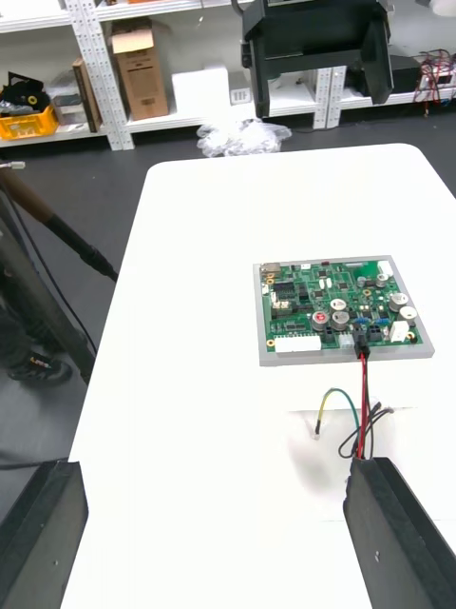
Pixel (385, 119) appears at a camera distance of 104.0 inches.
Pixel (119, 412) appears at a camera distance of 22.2 inches.
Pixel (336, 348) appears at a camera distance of 17.0 inches.
